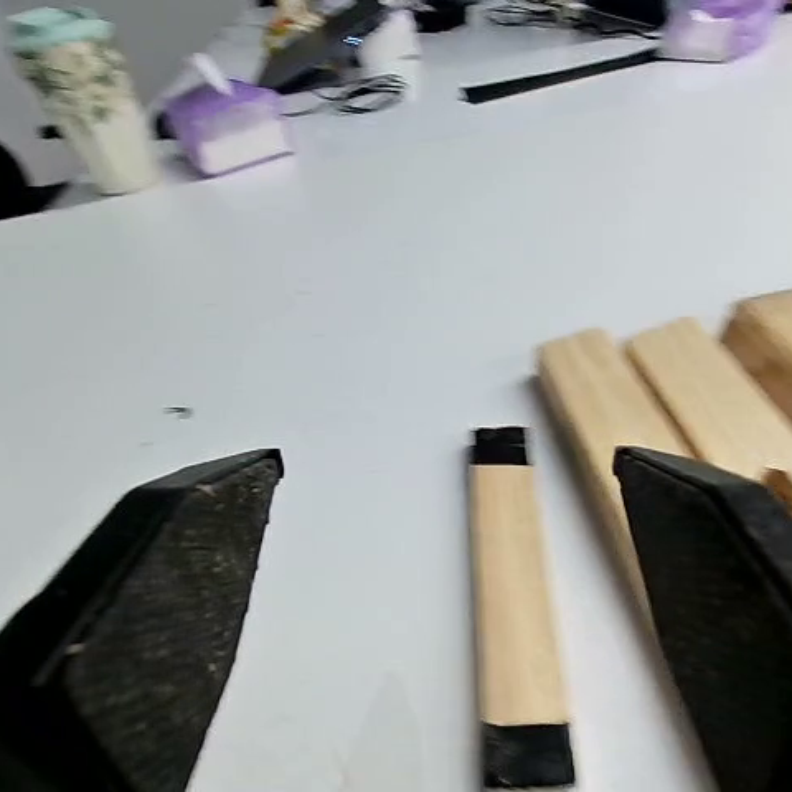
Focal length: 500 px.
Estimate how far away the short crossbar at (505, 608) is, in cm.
16.5
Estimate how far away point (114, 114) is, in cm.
44.6
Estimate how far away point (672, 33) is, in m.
0.576
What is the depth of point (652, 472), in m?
0.083
